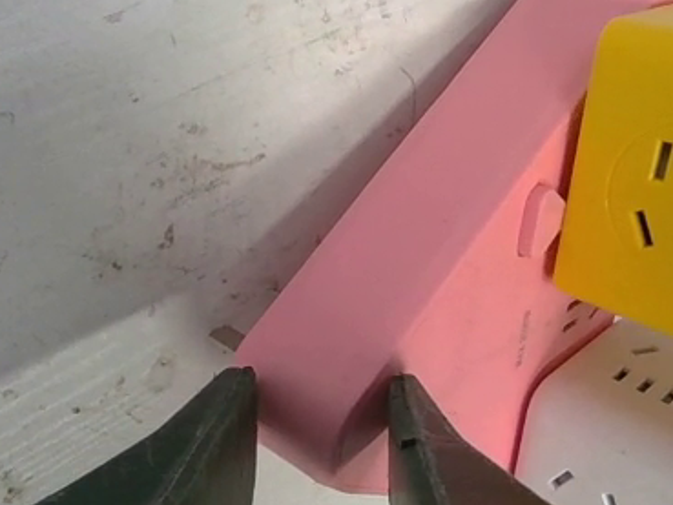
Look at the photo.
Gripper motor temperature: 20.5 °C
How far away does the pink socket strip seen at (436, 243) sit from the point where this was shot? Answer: 0.153 m.
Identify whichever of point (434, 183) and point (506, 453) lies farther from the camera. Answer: Point (506, 453).
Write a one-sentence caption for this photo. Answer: Dark gripper fingertips reach the end of a pink plastic object beside yellow and white pieces with slots.
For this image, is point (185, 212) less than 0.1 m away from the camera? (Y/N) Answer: N.
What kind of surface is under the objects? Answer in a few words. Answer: A scuffed, whitish surface
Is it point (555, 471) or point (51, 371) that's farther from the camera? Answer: Point (555, 471).
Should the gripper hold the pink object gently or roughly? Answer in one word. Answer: Gently
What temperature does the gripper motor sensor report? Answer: The gripper motor temperature is 20.5 °C.
